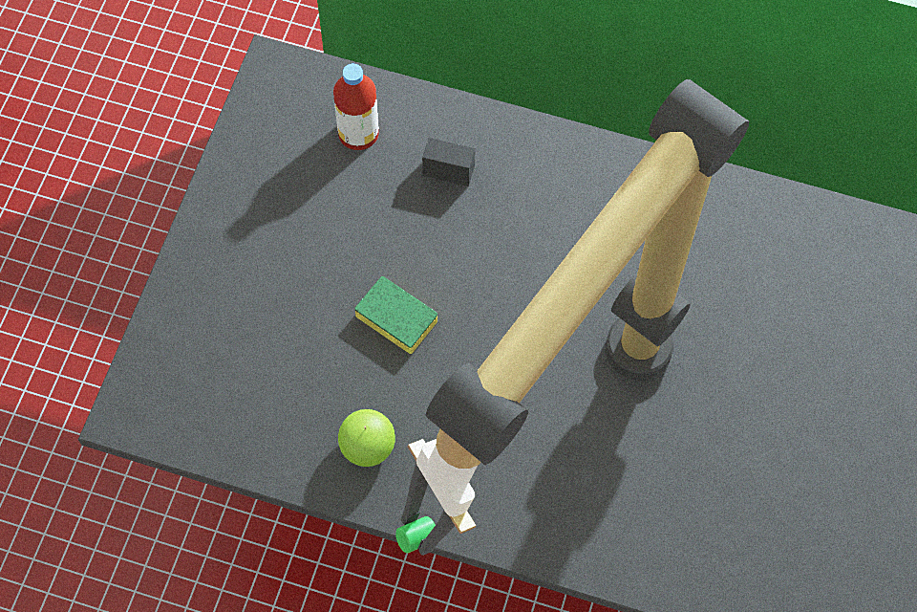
[request] Estimate how far from the lens point (24, 61) is. Use m.
[reply] ~3.33m
[request] Depth of the box at (448, 162) from the viewer (m)?
[reply] ~2.47m
[request] Along the optical axis, what's the offset from the cylinder at (414, 534) to the sponge at (396, 315) (m)?
[reply] ~0.46m
[request] How far back from the lens is point (579, 332) (m)?
[reply] ~2.42m
[request] More than 6m between the camera and point (895, 417)?
[reply] no
[request] Is the bottle at (355, 109) in excess of 4m from the lens?
[reply] no
[request] which of point (626, 90) and point (659, 578) does the camera see from farther away
[reply] point (626, 90)
[request] what depth is point (373, 124) at
Use m.
[reply] ~2.50m
